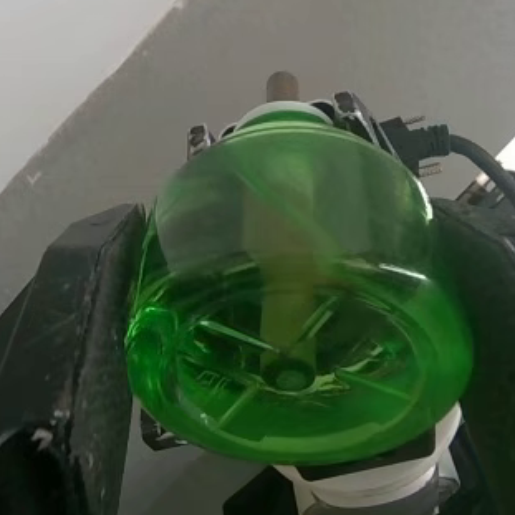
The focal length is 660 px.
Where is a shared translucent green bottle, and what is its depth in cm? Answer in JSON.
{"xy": [297, 335], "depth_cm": 8.3}
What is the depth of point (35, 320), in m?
0.070
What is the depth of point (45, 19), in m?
0.387
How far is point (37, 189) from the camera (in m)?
0.683
